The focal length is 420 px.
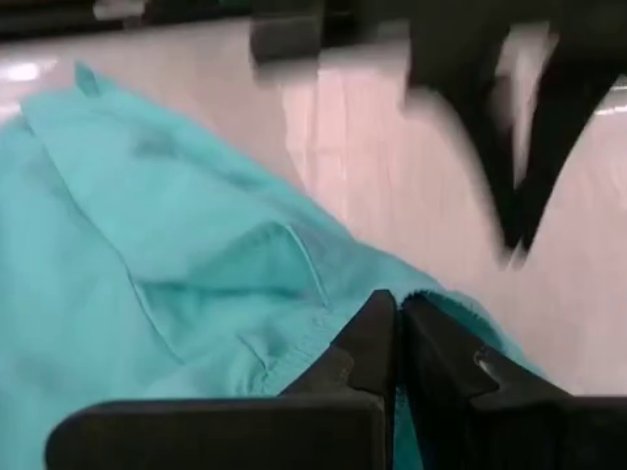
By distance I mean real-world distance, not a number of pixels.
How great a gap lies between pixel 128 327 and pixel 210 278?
1.91 inches

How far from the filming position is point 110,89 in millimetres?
346

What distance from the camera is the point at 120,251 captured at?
0.840ft

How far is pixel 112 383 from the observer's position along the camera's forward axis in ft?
0.711

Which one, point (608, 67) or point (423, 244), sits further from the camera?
point (423, 244)

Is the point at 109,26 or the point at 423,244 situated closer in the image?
the point at 423,244

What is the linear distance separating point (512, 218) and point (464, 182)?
114mm

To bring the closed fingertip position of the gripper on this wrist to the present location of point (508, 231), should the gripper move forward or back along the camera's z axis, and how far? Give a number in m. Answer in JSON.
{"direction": "forward", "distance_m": 0.048}

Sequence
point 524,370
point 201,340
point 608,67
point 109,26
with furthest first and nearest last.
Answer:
point 109,26 > point 201,340 > point 608,67 > point 524,370

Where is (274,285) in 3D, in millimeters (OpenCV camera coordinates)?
(-20, 27, 233)

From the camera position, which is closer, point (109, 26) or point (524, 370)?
point (524, 370)

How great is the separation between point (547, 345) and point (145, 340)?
202 mm

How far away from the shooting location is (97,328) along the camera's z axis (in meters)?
0.237

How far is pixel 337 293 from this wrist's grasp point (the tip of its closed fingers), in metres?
0.111

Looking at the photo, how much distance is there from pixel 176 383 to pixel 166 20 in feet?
1.250

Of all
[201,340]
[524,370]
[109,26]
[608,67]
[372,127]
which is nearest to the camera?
[524,370]

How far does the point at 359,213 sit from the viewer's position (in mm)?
264

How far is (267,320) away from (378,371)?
0.163m

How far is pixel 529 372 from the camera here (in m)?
0.061

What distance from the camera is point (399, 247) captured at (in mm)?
243

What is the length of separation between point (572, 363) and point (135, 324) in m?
0.220

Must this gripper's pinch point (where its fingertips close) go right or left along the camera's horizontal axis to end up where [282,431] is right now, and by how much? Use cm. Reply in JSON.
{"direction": "left", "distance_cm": 2.4}

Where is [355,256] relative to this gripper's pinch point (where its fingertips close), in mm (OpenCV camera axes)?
(2, -8, 123)

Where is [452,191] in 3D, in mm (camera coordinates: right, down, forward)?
(88, -28, 259)

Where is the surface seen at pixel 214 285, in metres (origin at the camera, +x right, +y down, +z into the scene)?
(-0.053, 0.027, 0.237)

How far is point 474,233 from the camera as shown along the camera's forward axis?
0.238 metres

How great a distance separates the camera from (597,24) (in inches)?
4.20
